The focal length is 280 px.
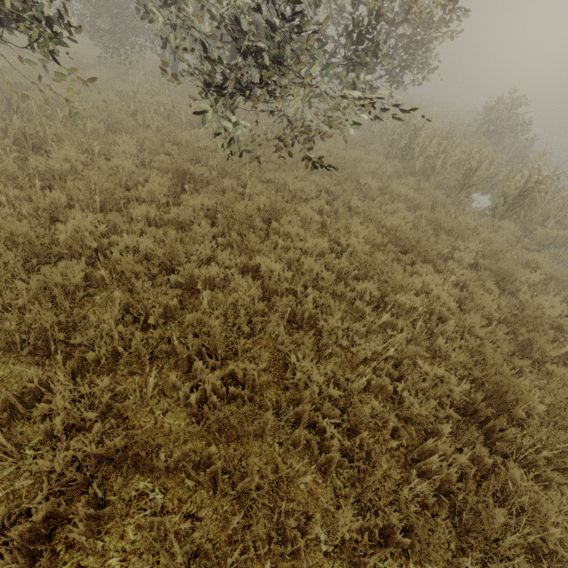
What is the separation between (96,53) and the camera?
56.9ft

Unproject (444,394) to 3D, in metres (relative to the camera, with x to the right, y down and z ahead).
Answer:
(2.00, 1.38, 3.55)

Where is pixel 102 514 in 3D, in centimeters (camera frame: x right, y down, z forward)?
(-146, 185, 228)

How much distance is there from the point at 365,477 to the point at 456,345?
2.68 m

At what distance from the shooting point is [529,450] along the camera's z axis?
3211 mm

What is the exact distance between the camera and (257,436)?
119 inches

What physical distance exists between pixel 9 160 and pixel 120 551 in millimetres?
6768

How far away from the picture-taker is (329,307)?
4500 millimetres

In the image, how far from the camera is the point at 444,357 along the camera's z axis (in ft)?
13.6

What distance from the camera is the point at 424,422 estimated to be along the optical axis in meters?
3.31

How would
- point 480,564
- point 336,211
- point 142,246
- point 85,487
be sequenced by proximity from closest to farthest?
1. point 85,487
2. point 480,564
3. point 142,246
4. point 336,211

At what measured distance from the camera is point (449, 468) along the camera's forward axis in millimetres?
3023

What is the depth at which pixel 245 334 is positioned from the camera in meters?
3.79

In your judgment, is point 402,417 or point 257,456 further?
point 402,417

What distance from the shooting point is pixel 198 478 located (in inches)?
97.2

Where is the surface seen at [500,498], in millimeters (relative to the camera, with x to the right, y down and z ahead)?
(2152, 2126, 2816)

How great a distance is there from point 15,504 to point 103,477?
68 centimetres

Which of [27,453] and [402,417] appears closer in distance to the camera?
[27,453]

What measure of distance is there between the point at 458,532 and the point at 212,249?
15.9ft

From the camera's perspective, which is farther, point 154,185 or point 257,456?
point 154,185

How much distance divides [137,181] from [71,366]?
4.82 m

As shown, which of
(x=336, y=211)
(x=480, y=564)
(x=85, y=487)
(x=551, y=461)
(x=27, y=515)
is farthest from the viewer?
(x=336, y=211)

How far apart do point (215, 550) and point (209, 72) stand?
7758mm
